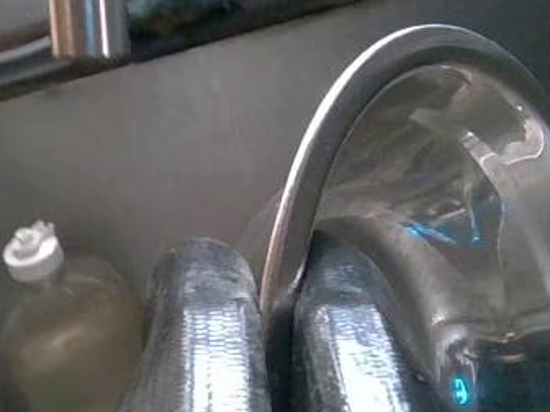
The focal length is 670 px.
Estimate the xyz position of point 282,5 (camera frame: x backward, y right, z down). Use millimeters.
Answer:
(-351, 3, -106)

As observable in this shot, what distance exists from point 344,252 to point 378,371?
26 millimetres

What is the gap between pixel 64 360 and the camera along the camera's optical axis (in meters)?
0.327

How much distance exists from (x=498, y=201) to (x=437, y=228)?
0.68 inches

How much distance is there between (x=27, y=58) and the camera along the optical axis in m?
0.352

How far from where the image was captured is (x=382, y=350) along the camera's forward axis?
0.220 feet

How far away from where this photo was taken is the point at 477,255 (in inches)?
7.09

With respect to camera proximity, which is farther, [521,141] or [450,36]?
[521,141]

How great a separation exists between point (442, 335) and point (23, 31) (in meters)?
0.306

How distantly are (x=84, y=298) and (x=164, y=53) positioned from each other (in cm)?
13.4

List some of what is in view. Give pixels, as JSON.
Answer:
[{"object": "small clear bottle", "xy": [58, 334]}]

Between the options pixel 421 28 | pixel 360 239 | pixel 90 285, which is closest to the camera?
pixel 421 28

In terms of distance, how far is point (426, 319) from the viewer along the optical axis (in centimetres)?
17.5

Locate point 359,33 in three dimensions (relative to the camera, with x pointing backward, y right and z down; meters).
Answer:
(-0.367, 0.045, -0.095)

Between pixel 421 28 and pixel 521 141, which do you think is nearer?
pixel 421 28

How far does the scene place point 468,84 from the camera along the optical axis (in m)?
0.151

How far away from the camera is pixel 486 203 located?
0.176 metres

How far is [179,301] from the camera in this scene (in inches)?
2.85
